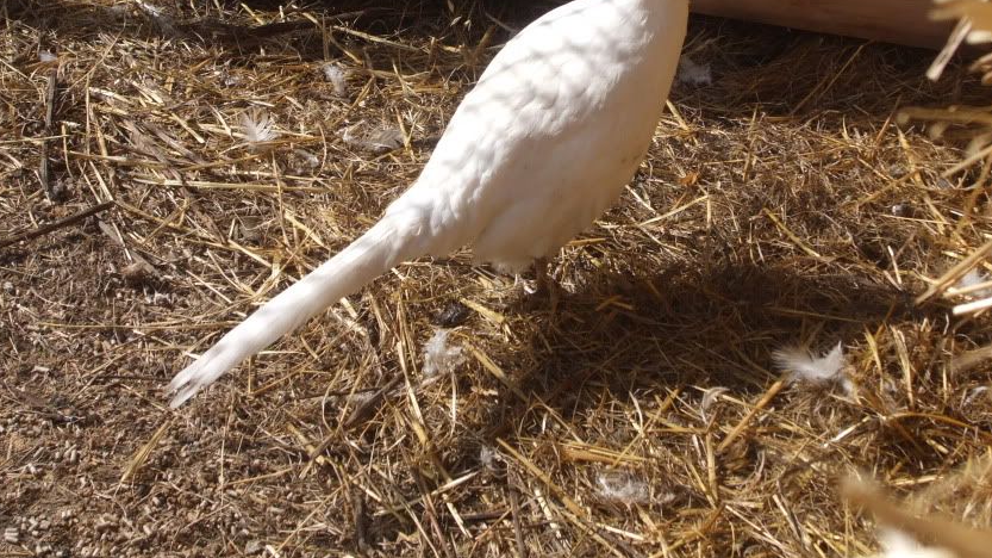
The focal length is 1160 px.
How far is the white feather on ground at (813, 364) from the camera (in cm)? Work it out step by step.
Endpoints: (776, 367), (846, 360)
Real span: about 16.1 cm
Span in the image = sqrt((846 - 776)^2 + (367 - 360)^2) = 70 px
Depth = focal length * real span / span in the image = 1160 * 16.1 / 70 = 266.8 cm
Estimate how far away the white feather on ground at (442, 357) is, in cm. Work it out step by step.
Endpoints: (440, 328), (440, 376)
Real span: about 11.2 cm
Span in the image = 376 - 328 = 48 px
Depth = focal length * real span / span in the image = 1160 * 11.2 / 48 = 270.7 cm
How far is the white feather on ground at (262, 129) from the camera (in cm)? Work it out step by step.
Endpoints: (240, 130), (279, 130)
Real span: about 11.4 cm
Span in the image = 279 - 240 = 39 px
Depth = focal length * real span / span in the image = 1160 * 11.4 / 39 = 339.1 cm
